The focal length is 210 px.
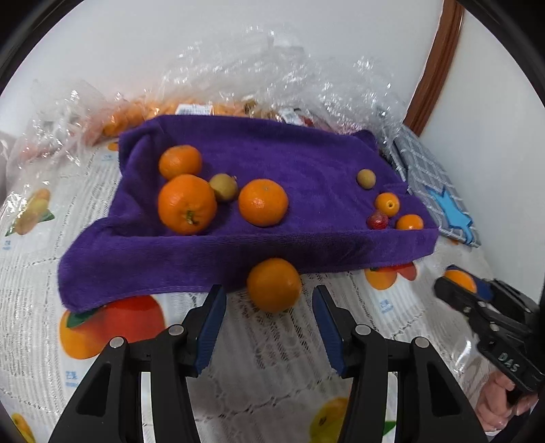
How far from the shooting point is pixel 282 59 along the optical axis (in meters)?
0.271

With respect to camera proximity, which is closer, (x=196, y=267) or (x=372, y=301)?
(x=196, y=267)

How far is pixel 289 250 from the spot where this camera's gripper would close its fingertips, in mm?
28

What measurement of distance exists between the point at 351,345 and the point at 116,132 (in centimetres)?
35.6

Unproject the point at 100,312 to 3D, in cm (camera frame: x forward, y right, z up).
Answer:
(9.4, -10.8, -5.0)

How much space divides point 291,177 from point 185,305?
174mm

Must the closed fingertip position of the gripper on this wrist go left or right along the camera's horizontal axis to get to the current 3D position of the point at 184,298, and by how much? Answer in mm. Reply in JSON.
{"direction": "left", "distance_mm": 54}

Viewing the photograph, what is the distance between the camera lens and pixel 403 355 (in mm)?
60

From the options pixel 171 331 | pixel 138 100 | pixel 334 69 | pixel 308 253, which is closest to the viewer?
pixel 171 331

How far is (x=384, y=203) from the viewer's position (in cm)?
21.5

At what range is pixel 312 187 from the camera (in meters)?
0.225

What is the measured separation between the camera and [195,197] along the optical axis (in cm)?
12.8

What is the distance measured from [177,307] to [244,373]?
0.057 metres

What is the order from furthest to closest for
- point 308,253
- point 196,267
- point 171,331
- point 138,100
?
point 138,100
point 308,253
point 196,267
point 171,331

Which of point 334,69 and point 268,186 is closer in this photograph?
point 268,186

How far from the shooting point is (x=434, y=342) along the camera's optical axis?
13.6 centimetres

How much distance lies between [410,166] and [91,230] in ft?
1.449

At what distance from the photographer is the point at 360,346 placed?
0.067 metres

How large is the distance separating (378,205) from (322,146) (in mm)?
134

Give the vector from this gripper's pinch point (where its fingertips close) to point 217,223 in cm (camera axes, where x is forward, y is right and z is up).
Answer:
(3.1, -4.1, 4.4)

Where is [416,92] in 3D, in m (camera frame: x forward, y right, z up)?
(0.424, 0.466, 0.454)

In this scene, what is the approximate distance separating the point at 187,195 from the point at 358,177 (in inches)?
8.93

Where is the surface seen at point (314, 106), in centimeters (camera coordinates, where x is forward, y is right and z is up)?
(31.9, 8.1, 22.9)

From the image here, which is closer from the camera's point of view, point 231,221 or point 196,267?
point 196,267

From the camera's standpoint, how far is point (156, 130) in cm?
18.1

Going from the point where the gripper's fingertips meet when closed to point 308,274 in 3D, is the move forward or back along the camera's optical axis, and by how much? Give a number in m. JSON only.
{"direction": "forward", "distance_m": 0.023}

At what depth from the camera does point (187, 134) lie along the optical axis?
22.8cm
